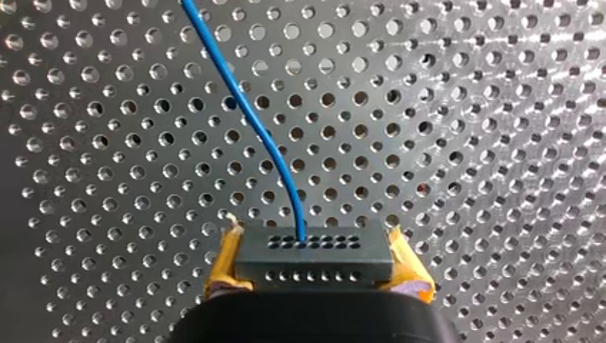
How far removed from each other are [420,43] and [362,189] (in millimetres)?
96

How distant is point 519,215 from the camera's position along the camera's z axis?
28.6 centimetres

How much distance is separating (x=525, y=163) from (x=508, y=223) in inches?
1.62

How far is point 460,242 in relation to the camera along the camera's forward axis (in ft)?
0.949

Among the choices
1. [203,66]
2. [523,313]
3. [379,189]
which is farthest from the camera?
[523,313]

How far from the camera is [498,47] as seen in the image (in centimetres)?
25.9

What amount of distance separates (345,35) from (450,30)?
0.063 meters

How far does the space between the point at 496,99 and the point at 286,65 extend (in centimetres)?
13.1

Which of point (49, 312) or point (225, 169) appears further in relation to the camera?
point (49, 312)

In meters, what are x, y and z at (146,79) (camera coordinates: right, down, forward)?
(-0.094, -0.062, 0.257)

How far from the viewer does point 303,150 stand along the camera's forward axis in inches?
10.64

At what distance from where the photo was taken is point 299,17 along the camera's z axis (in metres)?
0.251

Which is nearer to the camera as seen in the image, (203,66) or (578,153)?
(203,66)

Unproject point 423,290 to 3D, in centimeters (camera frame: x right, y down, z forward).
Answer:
(3.2, 2.9, 11.5)

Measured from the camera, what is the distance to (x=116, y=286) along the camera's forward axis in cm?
29.0

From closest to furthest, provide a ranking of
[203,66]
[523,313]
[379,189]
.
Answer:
[203,66], [379,189], [523,313]

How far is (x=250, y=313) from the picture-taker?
0.080m

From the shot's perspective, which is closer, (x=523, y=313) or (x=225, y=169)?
(x=225, y=169)

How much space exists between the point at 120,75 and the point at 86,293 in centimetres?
14.7

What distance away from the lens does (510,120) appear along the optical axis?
0.270 m

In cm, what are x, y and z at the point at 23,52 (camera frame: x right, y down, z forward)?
(-16.4, -7.6, 25.0)

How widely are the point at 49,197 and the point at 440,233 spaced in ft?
0.834

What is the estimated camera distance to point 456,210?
28.4cm
